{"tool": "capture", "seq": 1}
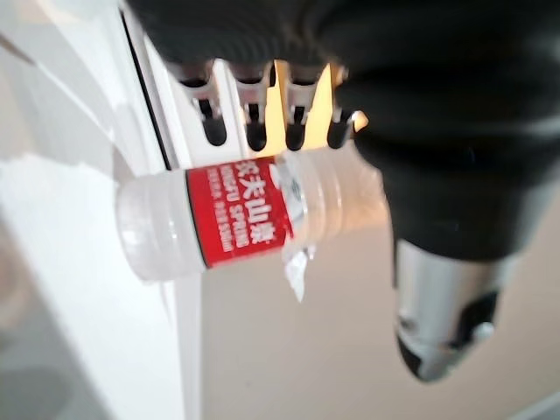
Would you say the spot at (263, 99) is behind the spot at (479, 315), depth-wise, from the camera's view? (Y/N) Y
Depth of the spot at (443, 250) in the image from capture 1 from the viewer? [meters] 0.063 m
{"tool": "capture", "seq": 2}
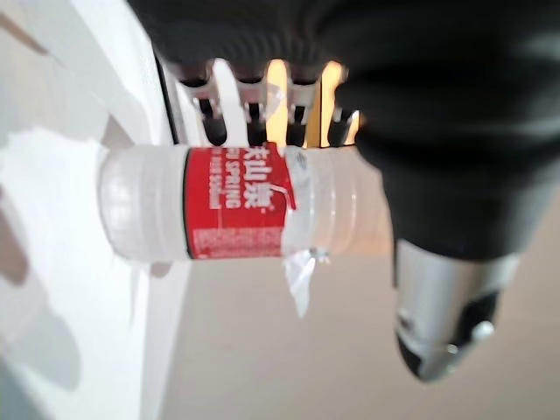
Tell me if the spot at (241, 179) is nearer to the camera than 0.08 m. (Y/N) N
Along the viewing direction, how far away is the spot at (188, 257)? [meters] 0.136 m
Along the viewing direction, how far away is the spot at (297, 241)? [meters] 0.136 m
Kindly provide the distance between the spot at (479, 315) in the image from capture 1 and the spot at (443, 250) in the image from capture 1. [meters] 0.022 m
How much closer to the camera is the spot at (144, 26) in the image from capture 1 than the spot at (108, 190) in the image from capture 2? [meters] 0.052 m
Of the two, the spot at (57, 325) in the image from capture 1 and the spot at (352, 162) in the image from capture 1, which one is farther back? the spot at (352, 162) in the image from capture 1
